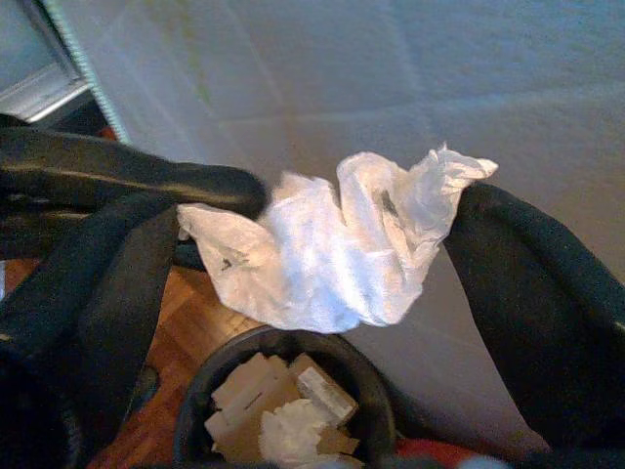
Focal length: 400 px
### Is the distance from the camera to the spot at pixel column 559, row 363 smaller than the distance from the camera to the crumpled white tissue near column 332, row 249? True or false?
true

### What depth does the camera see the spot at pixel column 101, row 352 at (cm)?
6.5cm

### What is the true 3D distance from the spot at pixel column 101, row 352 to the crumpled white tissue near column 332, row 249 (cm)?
5.4cm

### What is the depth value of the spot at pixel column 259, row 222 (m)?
0.109m

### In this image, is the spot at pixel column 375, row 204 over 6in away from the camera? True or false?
false

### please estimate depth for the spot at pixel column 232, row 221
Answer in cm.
10.4cm

